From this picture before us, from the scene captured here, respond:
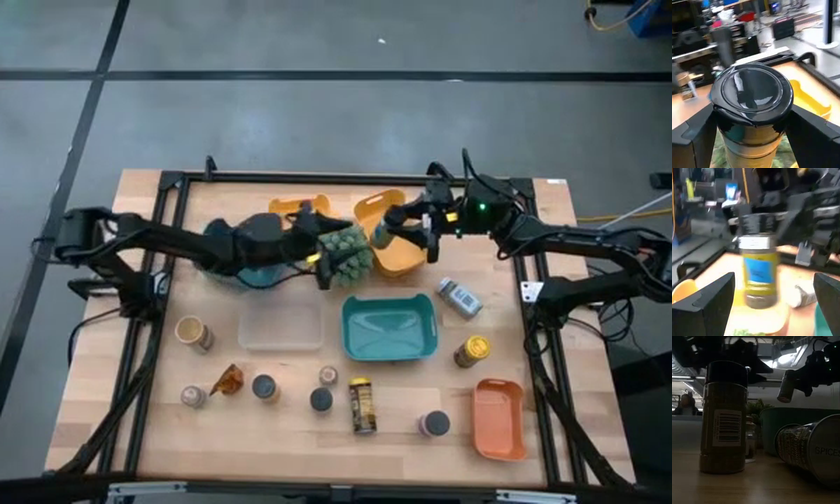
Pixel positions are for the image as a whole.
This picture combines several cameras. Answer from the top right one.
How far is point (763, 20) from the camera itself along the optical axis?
184.70 inches

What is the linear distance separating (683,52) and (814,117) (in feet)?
0.640

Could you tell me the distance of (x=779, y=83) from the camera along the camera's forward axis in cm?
8.5

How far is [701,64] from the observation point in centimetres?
23.4

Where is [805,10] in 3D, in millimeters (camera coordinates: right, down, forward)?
(1470, -2226, 4797)

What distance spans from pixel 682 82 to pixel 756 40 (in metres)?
1.910

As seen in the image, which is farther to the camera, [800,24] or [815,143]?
[800,24]

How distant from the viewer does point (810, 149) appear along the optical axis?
0.074 meters

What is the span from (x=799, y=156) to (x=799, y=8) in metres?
5.645

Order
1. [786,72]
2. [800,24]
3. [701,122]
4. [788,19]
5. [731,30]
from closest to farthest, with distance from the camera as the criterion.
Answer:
1. [701,122]
2. [731,30]
3. [786,72]
4. [788,19]
5. [800,24]

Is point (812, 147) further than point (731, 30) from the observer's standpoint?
No

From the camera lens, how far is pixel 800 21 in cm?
428.1

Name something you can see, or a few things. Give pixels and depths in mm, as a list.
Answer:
- black cap [752, 91]: 80 mm

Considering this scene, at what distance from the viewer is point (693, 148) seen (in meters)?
0.058

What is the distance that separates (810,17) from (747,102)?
483.1cm

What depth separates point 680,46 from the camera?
20.3 centimetres

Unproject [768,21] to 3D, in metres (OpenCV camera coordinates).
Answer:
(0.367, -1.868, 4.633)

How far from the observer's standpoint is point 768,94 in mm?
79
